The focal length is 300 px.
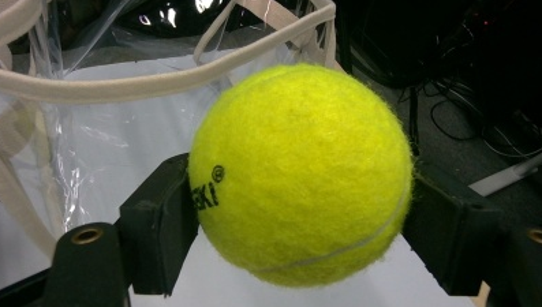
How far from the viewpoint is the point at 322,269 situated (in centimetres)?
7.1

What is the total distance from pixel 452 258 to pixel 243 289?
0.243 metres

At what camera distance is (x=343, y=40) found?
141.9 centimetres

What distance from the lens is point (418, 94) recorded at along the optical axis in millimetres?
1574

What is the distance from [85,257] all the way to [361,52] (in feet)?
5.575

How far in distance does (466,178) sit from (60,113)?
1.478 meters

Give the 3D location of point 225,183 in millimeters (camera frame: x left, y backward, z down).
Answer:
(11, -72, 7)

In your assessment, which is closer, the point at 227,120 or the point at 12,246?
the point at 227,120

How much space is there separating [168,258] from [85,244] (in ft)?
0.061

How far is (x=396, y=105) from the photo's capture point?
58.46 inches

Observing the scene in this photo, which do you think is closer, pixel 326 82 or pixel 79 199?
pixel 326 82

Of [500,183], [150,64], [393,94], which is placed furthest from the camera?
[393,94]

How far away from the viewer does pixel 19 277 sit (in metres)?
0.248

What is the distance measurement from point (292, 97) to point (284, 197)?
0.024 meters

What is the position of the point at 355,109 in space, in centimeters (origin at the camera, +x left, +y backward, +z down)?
(-2.0, -7.1, -1.0)

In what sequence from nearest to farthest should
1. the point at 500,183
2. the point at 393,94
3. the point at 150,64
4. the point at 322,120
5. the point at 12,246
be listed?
the point at 322,120
the point at 12,246
the point at 150,64
the point at 500,183
the point at 393,94

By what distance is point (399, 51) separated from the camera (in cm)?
145.8

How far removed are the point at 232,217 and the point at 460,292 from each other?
5.8 centimetres

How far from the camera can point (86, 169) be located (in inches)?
12.38

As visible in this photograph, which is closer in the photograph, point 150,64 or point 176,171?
point 176,171

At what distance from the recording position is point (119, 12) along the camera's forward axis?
266 mm

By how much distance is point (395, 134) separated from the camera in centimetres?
7.4

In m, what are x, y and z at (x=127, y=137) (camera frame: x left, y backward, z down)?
(0.169, -0.347, -0.019)
